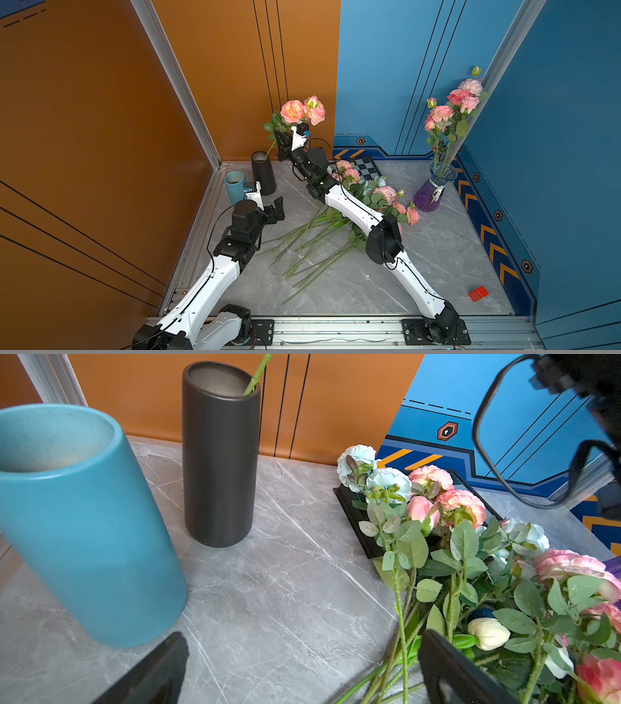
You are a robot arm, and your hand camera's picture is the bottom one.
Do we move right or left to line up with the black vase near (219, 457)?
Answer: left
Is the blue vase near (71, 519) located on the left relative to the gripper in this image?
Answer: yes
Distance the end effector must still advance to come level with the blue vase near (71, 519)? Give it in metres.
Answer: 0.054 m
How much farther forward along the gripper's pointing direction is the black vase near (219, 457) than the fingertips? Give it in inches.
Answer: 7.3 in
